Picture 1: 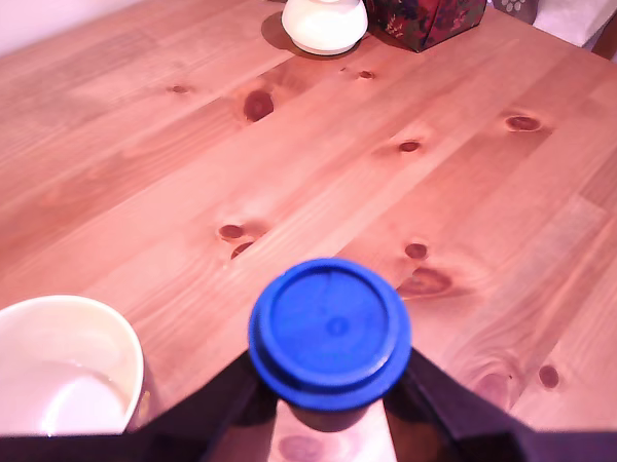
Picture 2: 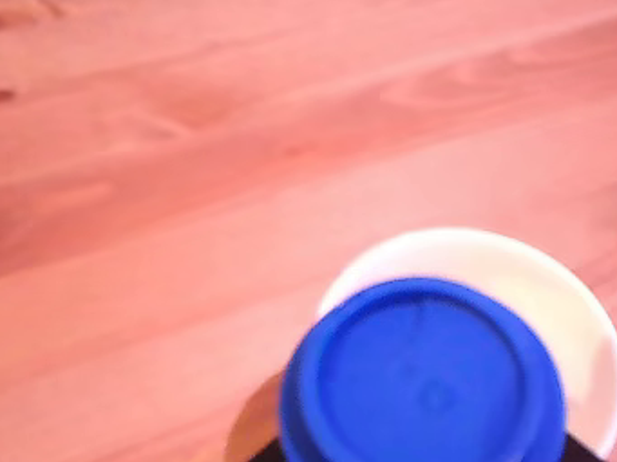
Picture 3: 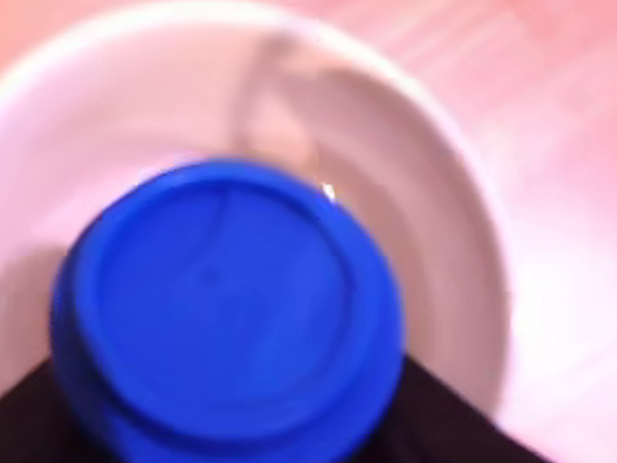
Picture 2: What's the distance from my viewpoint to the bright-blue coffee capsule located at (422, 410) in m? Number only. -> 0.089
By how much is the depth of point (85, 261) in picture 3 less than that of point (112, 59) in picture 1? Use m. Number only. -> 0.350
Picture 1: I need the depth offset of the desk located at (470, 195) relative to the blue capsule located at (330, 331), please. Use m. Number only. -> 0.264
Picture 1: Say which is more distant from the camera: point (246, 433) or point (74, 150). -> point (74, 150)
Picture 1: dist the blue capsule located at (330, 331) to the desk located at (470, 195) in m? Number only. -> 0.293
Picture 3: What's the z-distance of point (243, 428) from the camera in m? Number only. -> 0.085
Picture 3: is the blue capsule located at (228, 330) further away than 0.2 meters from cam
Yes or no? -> No.
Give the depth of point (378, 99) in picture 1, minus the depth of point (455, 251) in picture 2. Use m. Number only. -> 0.192
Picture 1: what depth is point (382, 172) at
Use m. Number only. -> 0.366
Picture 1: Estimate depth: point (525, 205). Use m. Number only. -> 0.351
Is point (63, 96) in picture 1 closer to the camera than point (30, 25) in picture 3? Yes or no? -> No.
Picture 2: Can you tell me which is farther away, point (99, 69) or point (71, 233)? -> point (99, 69)
